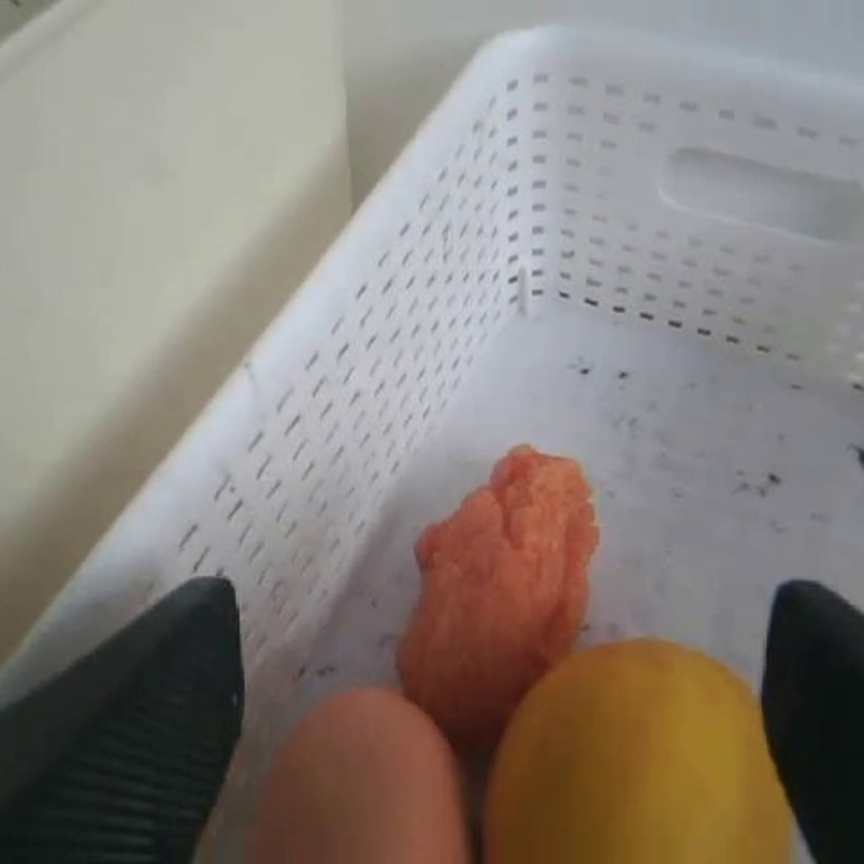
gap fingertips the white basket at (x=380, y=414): 9.1 centimetres.
